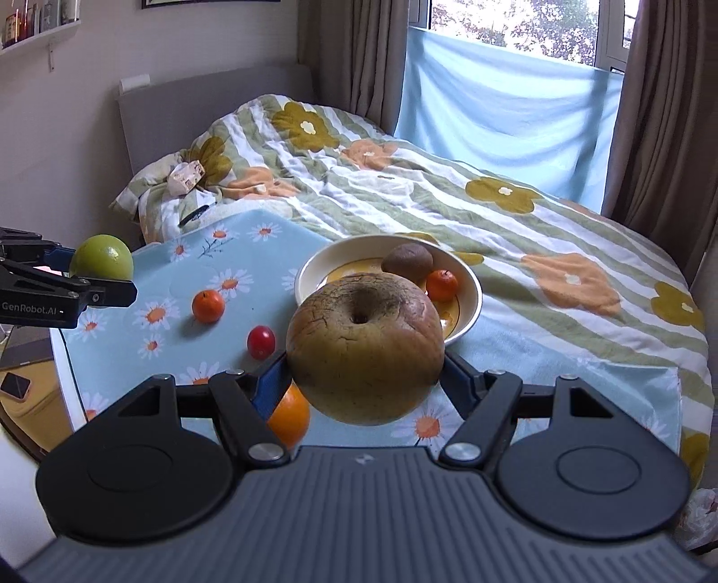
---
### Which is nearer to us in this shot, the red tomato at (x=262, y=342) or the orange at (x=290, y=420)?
orange

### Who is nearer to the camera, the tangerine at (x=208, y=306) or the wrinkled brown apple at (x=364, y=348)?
wrinkled brown apple

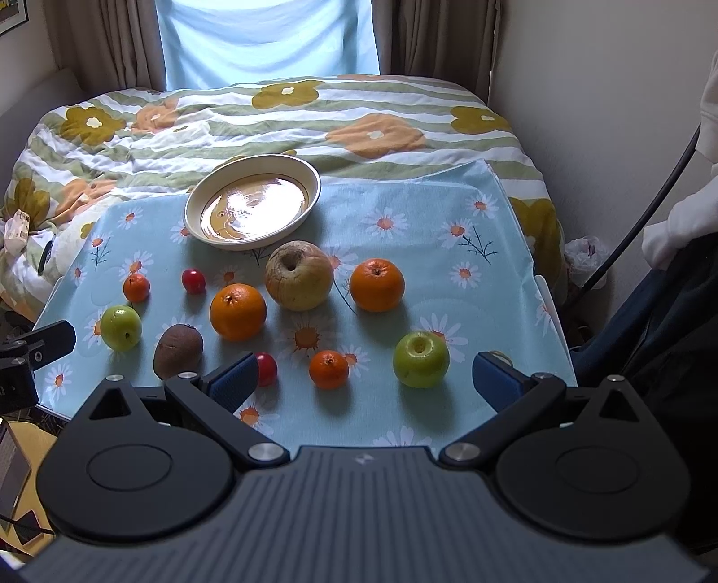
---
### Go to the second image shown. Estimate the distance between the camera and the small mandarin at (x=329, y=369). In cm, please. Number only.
29.2

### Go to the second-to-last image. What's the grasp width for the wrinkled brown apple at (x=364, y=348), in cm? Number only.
5.8

